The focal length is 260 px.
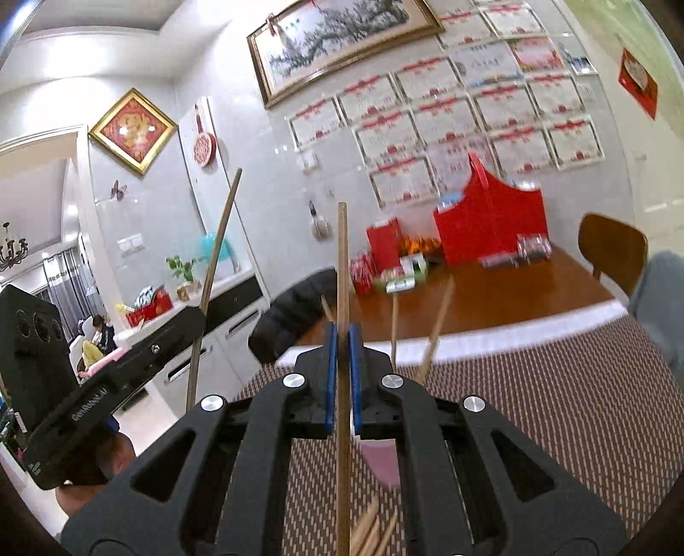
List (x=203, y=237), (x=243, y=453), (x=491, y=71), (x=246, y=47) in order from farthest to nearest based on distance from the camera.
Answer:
(x=203, y=237)
(x=246, y=47)
(x=491, y=71)
(x=243, y=453)

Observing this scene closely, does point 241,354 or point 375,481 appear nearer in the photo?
point 375,481

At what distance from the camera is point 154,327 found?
916 mm

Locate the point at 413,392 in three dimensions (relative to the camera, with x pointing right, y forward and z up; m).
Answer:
(0.021, 0.072, -0.039)

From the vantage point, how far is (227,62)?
1174 mm

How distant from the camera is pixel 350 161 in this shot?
112.2 centimetres

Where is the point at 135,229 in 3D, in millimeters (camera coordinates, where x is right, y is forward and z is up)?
(-1178, 1149, 193)

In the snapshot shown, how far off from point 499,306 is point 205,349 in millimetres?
1234

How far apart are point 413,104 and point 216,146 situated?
3.731 ft

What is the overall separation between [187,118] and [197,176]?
449 millimetres

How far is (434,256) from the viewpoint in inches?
38.53

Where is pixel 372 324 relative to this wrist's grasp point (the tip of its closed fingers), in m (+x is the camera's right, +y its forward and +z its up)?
(0.076, 0.558, -0.124)

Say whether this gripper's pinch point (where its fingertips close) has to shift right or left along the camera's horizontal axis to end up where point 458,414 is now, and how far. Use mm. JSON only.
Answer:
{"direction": "right", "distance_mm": 33}

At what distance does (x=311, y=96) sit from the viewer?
107.6 centimetres

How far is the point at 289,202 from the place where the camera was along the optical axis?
1.316 m

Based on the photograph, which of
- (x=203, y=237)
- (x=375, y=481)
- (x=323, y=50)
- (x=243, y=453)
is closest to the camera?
(x=243, y=453)

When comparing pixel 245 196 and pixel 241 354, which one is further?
pixel 245 196

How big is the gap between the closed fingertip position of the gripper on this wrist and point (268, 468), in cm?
8.7

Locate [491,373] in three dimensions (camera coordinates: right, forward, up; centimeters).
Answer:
(24.0, 35.3, -17.7)

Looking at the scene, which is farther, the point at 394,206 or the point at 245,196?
the point at 245,196

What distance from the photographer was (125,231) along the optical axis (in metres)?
1.089

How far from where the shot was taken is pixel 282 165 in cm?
126.4

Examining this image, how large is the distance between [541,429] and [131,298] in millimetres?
1614

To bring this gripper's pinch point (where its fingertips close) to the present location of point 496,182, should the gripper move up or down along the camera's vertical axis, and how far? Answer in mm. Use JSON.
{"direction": "up", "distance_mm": 299}

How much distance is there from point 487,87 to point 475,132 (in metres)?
0.218

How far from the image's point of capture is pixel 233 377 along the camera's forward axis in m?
1.216

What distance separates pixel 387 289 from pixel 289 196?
744 mm
